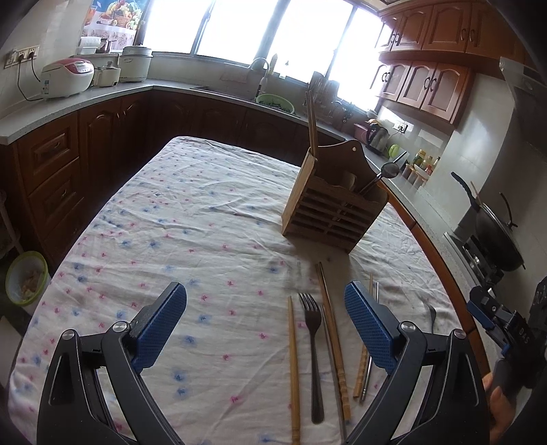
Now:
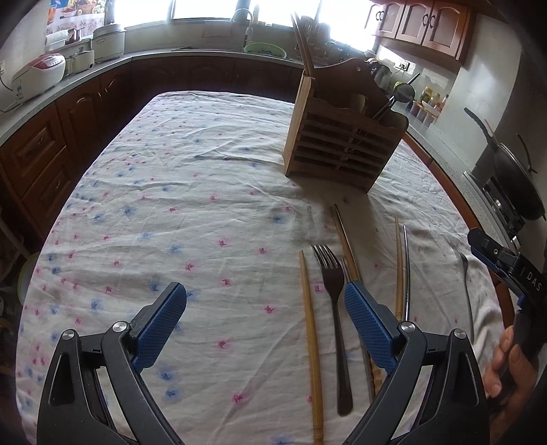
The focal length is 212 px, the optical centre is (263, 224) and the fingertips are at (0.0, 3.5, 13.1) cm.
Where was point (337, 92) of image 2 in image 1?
[334, 168]
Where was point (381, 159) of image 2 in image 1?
[362, 227]
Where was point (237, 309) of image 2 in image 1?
[238, 333]
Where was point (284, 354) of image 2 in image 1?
[272, 370]
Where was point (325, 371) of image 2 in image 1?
[302, 387]
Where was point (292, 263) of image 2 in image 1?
[282, 304]
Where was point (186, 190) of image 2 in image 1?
[203, 237]
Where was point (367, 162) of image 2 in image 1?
[351, 229]
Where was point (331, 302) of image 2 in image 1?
[310, 336]
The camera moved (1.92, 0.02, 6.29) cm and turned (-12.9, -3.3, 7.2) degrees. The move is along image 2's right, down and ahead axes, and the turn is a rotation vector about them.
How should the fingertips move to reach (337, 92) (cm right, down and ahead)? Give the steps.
In image 1: (334, 168)
Lens distortion: too large to triangulate
Depth by eye ≈ 23.9 cm
Right of the camera ≈ 10.3 cm
Down from the camera ≈ -18.4 cm
Offset = (right, down, depth) − fingertips = (10.3, -18.4, 23.9) − (0.0, 3.5, 13.1) = (10.3, -21.9, 10.8) cm
Between the fingers? no
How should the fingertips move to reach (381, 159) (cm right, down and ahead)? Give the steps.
In image 1: (362, 227)
Lens distortion: too large to triangulate
Depth by eye ≈ 25.9 cm
Right of the camera ≈ 16.9 cm
Down from the camera ≈ -9.4 cm
Offset = (right, down, depth) − fingertips = (16.9, -9.4, 25.9) − (0.0, 3.5, 13.1) = (16.9, -12.9, 12.8) cm
Between the fingers? no
